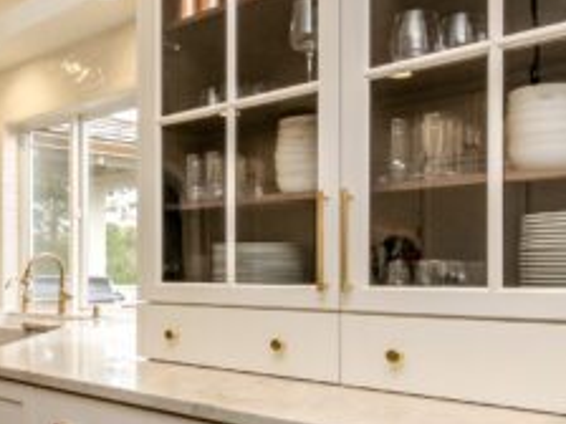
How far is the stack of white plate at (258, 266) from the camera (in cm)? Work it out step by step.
Edges: (211, 263), (305, 263)
Actual size ≈ 22.3 cm
Apparent size = 305 - 211 = 94 px
Focal length ≈ 770 px
Distance = focal length * actual size / apparent size = 770 * 22.3 / 94 = 182.7 cm
